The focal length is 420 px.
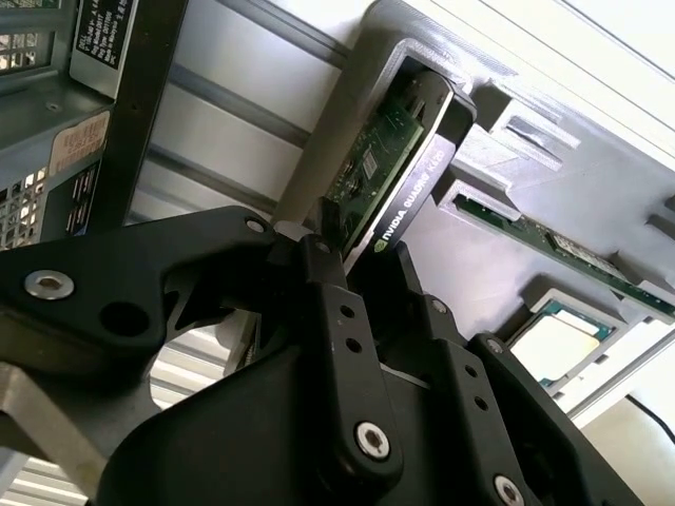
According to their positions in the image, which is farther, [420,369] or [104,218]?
[104,218]

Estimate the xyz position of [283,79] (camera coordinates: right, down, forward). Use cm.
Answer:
(-2.3, -7.5, 18.0)

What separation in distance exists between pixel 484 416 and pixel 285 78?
15.5 cm

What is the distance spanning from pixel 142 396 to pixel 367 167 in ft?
0.328

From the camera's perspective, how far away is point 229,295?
10.8 cm

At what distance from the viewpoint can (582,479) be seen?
0.076m

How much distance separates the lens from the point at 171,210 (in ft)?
0.701

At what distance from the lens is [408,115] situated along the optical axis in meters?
0.129

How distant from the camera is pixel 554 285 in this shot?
0.222 meters

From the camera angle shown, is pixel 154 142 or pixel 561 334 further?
pixel 561 334

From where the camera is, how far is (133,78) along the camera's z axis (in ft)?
0.532

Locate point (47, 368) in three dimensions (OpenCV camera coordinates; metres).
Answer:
(-0.042, 0.017, 0.061)

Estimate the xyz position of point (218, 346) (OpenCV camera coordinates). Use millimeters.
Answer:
(-74, 60, 264)

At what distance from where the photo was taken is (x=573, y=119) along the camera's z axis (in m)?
0.182

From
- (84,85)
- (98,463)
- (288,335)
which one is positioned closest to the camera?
(98,463)

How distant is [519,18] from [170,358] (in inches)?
10.45

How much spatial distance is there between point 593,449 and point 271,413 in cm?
6.9

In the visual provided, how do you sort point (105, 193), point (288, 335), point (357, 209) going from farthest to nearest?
point (105, 193)
point (357, 209)
point (288, 335)

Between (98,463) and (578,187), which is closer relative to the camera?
(98,463)

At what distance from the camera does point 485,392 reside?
0.287 feet

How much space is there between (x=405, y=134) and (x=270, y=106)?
0.281ft

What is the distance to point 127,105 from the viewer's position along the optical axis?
0.549 feet
